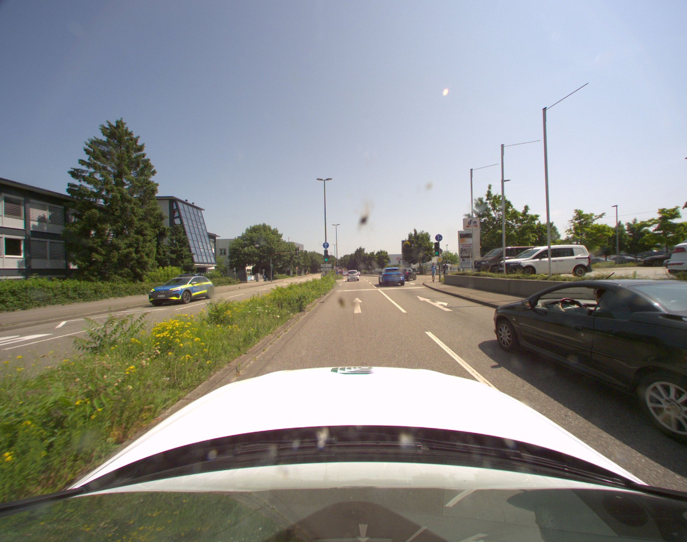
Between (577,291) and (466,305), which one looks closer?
(577,291)

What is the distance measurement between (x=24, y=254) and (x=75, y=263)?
13.8 feet

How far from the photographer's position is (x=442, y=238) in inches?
869

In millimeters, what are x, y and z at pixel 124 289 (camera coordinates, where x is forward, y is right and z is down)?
(19050, -16604, 1482)

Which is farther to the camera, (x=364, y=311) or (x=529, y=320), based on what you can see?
(x=364, y=311)

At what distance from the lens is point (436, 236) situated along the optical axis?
2206 centimetres

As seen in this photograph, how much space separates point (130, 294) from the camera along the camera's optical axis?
19.4m

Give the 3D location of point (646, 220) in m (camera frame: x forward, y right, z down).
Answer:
(29.66, 34.41, -5.62)

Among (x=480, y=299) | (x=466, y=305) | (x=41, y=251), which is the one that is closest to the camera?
(x=466, y=305)

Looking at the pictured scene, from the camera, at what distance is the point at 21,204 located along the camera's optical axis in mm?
23305

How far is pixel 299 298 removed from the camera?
30.1 feet

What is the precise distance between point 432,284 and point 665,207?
102 feet

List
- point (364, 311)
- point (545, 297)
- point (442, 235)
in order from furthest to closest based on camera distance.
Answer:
1. point (442, 235)
2. point (364, 311)
3. point (545, 297)

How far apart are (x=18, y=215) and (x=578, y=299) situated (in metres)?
42.0

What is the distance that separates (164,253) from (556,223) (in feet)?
201

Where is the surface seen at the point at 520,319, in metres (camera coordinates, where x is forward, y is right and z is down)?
(4.22, 2.84, 0.81)

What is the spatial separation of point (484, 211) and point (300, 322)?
2647 centimetres

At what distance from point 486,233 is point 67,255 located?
147 ft

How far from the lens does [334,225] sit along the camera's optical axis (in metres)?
48.4

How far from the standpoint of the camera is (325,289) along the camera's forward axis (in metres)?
15.8

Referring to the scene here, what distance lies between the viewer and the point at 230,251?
2845 inches

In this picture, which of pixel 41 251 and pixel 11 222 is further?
pixel 41 251

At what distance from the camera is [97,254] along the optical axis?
24.1m
